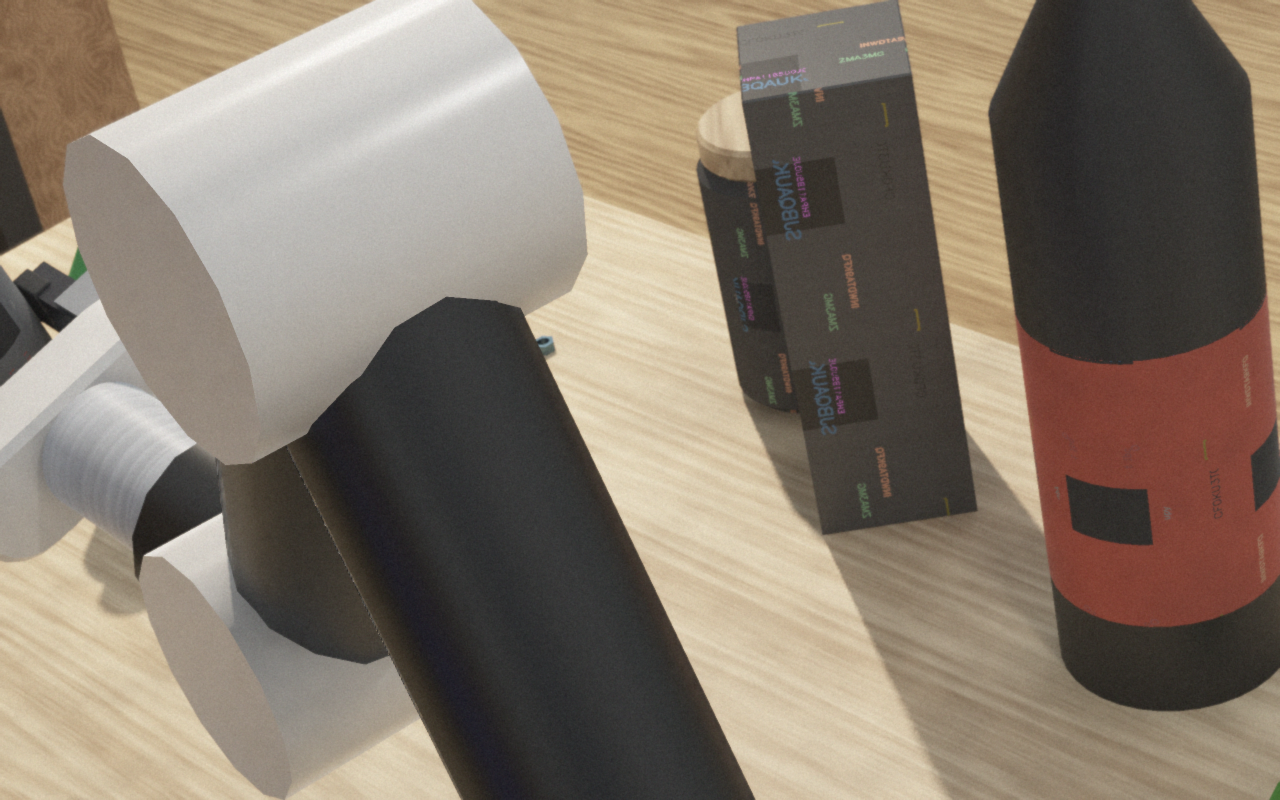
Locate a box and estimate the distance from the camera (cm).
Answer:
(856,264), 110.1 cm

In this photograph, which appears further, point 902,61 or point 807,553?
point 807,553

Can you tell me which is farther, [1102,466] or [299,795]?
[299,795]

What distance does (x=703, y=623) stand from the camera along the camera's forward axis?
113.7cm

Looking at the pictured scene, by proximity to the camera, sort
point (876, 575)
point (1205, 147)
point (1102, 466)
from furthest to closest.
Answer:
point (876, 575) > point (1102, 466) > point (1205, 147)

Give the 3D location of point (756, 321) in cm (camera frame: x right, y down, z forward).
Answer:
(5.1, -3.4, 122.5)

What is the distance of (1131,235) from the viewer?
93.0cm

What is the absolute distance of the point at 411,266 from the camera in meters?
0.678

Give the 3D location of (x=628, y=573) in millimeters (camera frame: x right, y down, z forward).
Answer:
(-3, 44, 715)

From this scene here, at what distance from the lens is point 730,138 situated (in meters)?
1.193

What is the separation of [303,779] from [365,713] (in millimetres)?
30

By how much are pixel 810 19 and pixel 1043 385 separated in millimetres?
204

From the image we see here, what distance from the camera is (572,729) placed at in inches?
27.61

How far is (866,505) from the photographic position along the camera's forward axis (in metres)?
1.163

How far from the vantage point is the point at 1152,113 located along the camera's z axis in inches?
35.95

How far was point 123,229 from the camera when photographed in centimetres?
68.9

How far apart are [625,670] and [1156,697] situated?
1.267 ft

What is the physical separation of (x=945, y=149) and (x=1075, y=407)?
1961 millimetres
